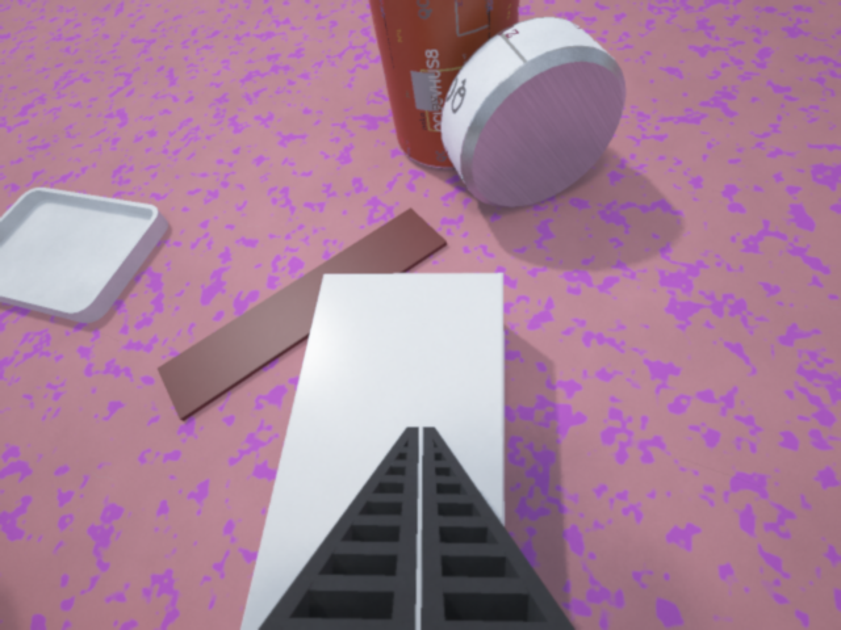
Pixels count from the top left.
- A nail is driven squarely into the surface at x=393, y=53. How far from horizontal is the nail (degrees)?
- about 0°
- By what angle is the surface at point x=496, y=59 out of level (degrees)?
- about 27°
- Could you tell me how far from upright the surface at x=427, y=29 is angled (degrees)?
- about 0°
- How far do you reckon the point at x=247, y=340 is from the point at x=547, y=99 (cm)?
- about 18 centimetres
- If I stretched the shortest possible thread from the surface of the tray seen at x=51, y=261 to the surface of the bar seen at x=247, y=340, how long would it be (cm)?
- about 6 centimetres
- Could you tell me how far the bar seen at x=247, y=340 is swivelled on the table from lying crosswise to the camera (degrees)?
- about 36°
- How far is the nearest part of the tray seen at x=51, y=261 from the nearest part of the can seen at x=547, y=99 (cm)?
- about 18 centimetres
